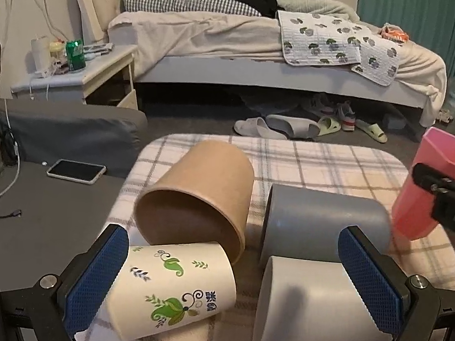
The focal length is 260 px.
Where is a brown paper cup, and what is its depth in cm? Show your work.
Pixel: (182, 208)
Opposite edges: (152, 185), (248, 207)
Apparent span = sqrt((248 - 152)**2 + (207 - 185)**2) = 98 px
Actual span ~ 7.1 cm
Distance = focal length * actual span / apparent span = 260 * 7.1 / 98 = 18.8 cm
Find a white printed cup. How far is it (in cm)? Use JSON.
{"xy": [166, 287], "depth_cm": 13.1}
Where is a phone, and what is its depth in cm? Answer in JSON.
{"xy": [83, 172], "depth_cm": 56.6}
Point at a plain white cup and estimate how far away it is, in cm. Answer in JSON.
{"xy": [312, 314], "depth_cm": 11.3}
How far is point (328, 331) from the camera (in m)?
0.109
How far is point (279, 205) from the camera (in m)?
0.176
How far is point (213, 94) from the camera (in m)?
1.651
